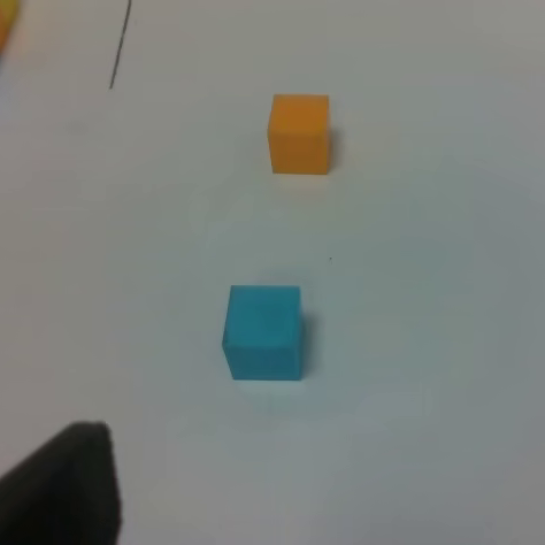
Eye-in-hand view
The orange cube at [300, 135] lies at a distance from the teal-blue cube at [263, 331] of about 16.1 centimetres.
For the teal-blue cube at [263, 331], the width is 4.2 centimetres.
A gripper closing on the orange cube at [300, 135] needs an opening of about 4.2 centimetres.
